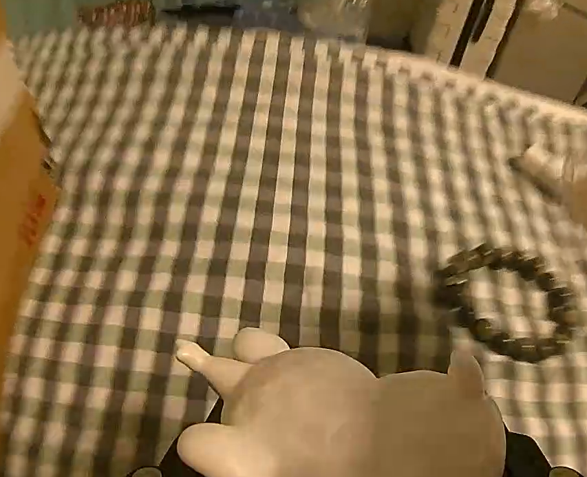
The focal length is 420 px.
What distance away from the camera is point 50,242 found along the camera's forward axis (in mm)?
211

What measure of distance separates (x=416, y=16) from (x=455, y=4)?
34.2 centimetres

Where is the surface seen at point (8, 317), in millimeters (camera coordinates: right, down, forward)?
(-144, 34, 173)

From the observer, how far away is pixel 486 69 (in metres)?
1.38

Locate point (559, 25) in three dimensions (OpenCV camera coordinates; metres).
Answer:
(0.910, -0.806, 1.162)

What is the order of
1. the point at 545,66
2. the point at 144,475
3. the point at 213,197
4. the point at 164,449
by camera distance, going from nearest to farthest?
the point at 144,475 → the point at 164,449 → the point at 213,197 → the point at 545,66

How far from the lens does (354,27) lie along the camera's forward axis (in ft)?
4.10

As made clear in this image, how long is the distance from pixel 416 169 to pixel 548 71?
1510 mm

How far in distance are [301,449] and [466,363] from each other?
4.1 centimetres

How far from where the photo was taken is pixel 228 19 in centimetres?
163.3

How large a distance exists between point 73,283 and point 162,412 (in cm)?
8.4

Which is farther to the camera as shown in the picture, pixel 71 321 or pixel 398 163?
pixel 398 163

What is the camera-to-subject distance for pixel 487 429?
7.7 centimetres

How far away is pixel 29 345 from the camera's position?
0.18 metres

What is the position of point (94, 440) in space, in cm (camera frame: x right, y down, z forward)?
(-9.0, 8.4, 15.5)

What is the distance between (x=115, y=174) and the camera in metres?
0.24

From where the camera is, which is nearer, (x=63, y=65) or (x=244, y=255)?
(x=244, y=255)

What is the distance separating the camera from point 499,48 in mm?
1322

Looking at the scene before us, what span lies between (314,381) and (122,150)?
0.707 ft

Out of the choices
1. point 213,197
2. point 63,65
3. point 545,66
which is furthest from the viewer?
point 545,66

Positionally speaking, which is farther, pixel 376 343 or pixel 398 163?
pixel 398 163

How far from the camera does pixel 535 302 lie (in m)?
0.21

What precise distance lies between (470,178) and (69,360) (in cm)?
25.7
